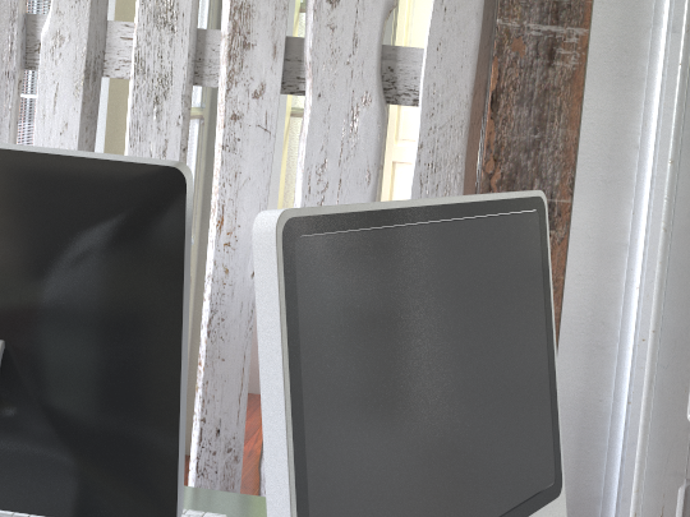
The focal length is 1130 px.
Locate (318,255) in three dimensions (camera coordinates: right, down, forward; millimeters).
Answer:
(-20, -2, 875)

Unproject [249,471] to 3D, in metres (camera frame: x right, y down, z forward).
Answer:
(-0.31, 0.70, 3.84)

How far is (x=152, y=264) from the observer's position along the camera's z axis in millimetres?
1179

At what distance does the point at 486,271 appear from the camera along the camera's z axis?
43.5 inches

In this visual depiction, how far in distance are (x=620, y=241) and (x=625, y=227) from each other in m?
0.03

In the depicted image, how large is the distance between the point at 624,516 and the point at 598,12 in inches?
38.4

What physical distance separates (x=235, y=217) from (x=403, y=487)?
4.66 ft

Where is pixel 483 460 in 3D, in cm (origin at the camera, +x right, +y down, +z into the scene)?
(13, 19, 109)

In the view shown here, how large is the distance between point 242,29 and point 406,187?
11.6ft

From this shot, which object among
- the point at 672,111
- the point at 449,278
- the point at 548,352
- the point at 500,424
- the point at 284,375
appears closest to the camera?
the point at 284,375

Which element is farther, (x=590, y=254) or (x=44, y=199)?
(x=590, y=254)

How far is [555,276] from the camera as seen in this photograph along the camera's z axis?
221 cm

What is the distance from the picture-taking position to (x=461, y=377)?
106 cm

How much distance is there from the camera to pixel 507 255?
115 cm

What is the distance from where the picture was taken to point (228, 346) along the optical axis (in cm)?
238

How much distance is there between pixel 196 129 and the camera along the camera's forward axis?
3.68m

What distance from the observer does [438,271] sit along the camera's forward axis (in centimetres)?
103

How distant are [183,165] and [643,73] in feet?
4.06

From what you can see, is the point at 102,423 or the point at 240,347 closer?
the point at 102,423

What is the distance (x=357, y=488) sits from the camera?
36.0 inches

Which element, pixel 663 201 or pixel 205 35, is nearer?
pixel 663 201

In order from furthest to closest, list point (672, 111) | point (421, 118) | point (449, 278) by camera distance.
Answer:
point (421, 118), point (672, 111), point (449, 278)

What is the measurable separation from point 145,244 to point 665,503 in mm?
1478
